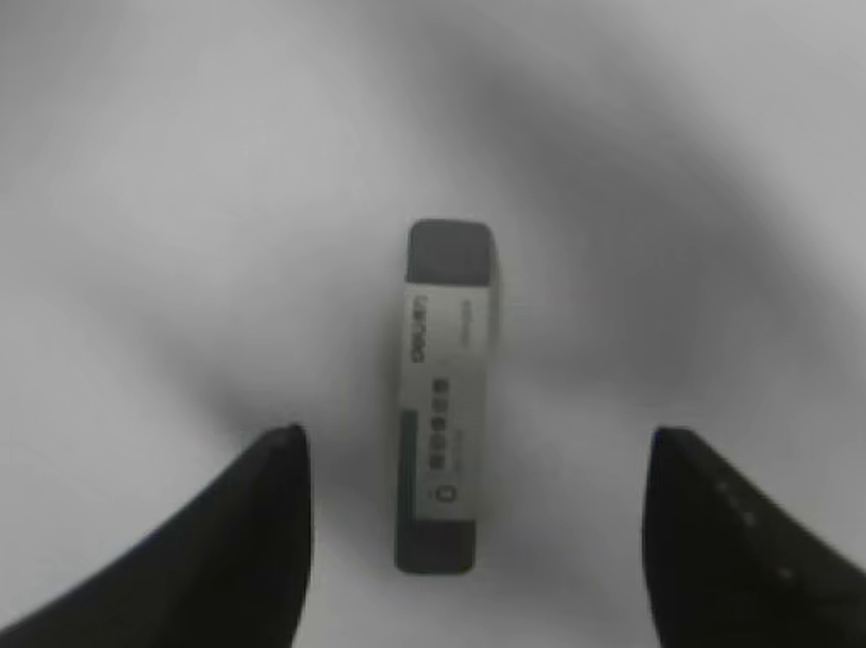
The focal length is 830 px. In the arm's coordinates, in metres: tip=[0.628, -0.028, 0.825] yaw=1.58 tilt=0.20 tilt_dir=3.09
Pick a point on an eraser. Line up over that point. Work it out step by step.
Eraser: at (447, 399)
Where the gripper would land: (472, 421)
Offset right in the picture ≈ -0.005 m
Offset up in the picture ≈ 0.004 m
Picture right, in the arm's axes = (cos(yaw), sin(yaw)) = (cos(1.58), sin(1.58)) = (-0.009, 1.000)
Picture up, in the arm's axes = (-sin(yaw), cos(yaw)) = (-1.000, -0.009)
Move = offset right × picture right + offset up × picture up = -0.005 × (-0.009, 1.000) + 0.004 × (-1.000, -0.009) = (-0.004, -0.005) m
Target = tip + move = (0.628, -0.028) + (-0.004, -0.005) = (0.624, -0.033) m
Length of the move = √((-0.004)² + (-0.005)²) = 0.006 m
Lined up before moving (within 0.02 m)? 0.006 < 0.02, so yes
